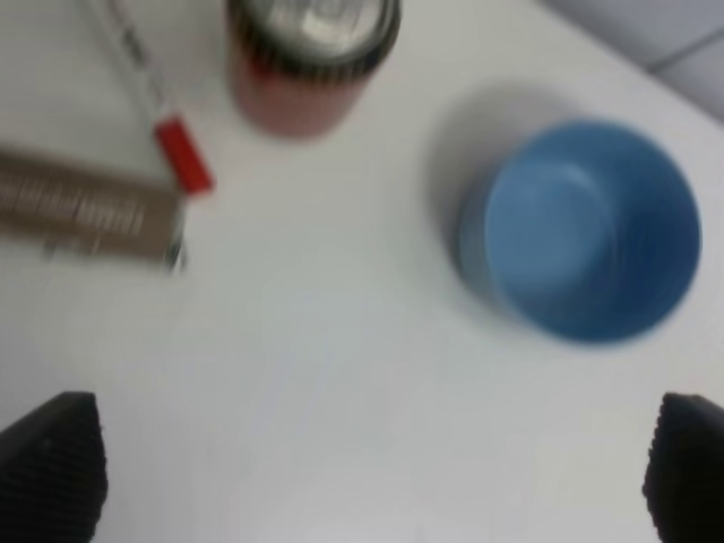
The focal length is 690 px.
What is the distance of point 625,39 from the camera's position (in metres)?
0.422

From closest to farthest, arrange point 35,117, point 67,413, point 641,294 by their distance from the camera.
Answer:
point 67,413
point 35,117
point 641,294

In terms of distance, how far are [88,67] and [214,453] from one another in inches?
7.50

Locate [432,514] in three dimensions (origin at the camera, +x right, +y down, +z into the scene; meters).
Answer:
(0.035, 0.124, 0.356)

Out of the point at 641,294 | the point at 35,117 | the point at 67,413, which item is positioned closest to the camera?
the point at 67,413

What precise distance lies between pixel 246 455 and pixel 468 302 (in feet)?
0.451

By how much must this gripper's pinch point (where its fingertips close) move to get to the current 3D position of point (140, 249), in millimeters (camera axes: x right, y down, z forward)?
(-92, -39, 158)

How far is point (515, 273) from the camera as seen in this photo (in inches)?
14.63

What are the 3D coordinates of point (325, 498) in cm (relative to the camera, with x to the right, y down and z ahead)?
(-1.9, 11.2, 34.3)

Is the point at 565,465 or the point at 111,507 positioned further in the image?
the point at 565,465

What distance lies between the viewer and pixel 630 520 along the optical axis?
38.1 cm

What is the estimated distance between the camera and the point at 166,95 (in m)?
0.332

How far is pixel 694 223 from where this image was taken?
345mm

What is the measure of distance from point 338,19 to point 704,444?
207 millimetres

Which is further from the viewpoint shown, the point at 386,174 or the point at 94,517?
the point at 386,174

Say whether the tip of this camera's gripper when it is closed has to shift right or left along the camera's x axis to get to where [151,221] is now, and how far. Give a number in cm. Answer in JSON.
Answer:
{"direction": "left", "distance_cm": 8.7}

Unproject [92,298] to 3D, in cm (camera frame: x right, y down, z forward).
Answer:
(-12.6, 1.2, 32.1)

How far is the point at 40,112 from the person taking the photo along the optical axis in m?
0.318

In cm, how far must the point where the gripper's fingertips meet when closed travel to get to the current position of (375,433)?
23.6

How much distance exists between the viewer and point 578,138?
343 mm

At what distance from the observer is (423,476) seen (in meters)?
0.355

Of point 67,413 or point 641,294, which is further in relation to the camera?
point 641,294

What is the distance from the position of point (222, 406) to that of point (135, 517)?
6.2 cm

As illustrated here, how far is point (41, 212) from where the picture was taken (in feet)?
0.869

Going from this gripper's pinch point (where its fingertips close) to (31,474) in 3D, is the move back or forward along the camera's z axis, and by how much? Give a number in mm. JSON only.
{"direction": "back", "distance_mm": 28}

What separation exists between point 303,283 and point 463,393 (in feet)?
0.335

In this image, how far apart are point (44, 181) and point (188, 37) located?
11.4 centimetres
